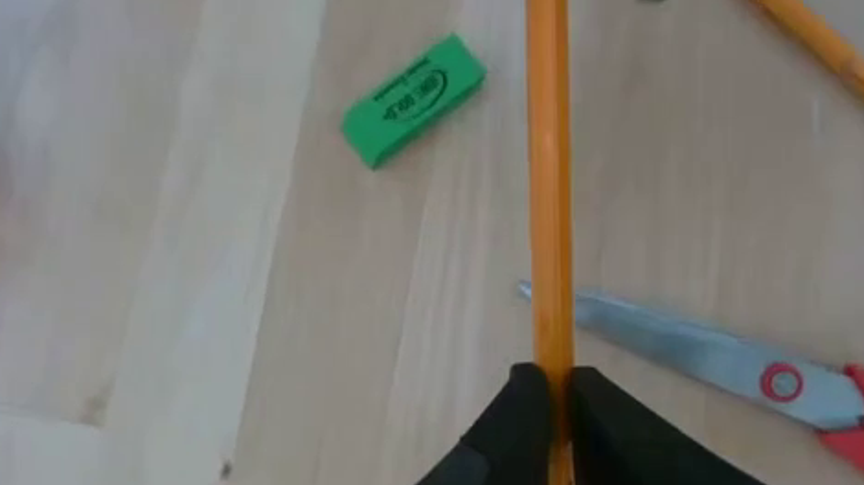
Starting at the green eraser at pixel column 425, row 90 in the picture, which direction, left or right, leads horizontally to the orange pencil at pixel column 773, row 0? right
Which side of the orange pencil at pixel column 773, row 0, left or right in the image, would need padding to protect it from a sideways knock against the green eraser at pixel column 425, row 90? left
